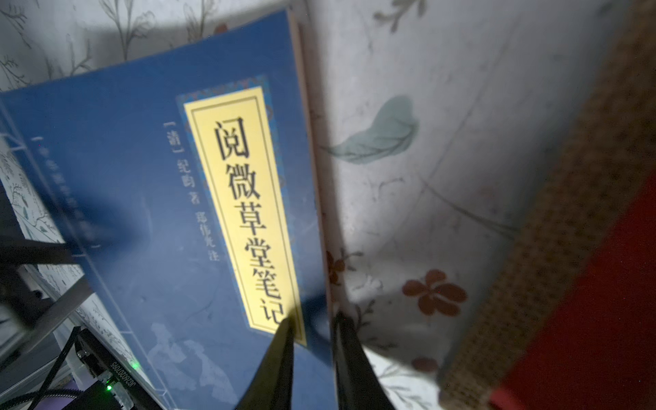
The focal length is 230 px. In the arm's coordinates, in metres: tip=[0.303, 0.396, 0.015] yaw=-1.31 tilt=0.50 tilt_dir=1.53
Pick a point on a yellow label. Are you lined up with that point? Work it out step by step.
Yellow label: pixel (242, 213)
Going straight down, the gripper lands at: (319, 332)
Gap right in the image ≈ -0.028 m
Gap up in the image ≈ 0.048 m
Image right, in the arm's axes = (cos(yaw), sin(yaw)) = (cos(-1.31), sin(-1.31)) = (0.258, -0.966)
Image up, in the arm's axes = (-sin(yaw), cos(yaw)) = (0.966, 0.258)
Move = gap right × image right + gap up × image up = -0.028 × (0.258, -0.966) + 0.048 × (0.966, 0.258) = (0.039, 0.039) m
New position = tip + move = (0.303, 0.396) + (0.039, 0.039) = (0.342, 0.435) m
Distance to move = √(0.039² + 0.039²) = 0.055 m
Lined up (within 0.02 m)? 0.055 ≥ 0.02, so no
